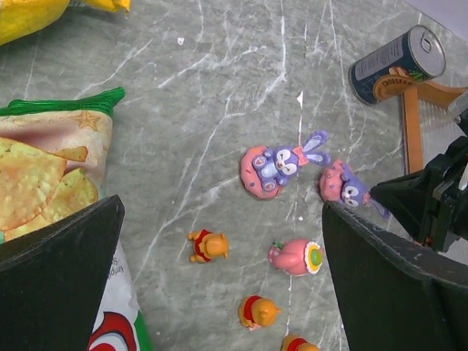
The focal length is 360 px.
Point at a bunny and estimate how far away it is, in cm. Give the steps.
Location: (279, 165)
Edges: (257, 173), (318, 151)
Size in pixels = √((318 − 257)² + (173 − 151)²) = 65 px
True size ≈ 7.2 cm
Depth = focal length × true size ÷ size in pixels = 360 × 7.2 ÷ 65 = 39.9 cm
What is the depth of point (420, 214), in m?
0.350
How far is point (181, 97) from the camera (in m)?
0.401
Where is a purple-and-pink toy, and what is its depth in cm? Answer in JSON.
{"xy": [340, 184], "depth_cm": 43.5}
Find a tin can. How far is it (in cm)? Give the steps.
Location: (412, 58)
Edges: (383, 45), (408, 86)
Size in pixels = √((408 − 383)² + (86 − 45)²) = 48 px
True size ≈ 6.5 cm
Depth = focal length × true size ÷ size in pixels = 360 × 6.5 ÷ 48 = 48.8 cm
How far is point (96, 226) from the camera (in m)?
0.123
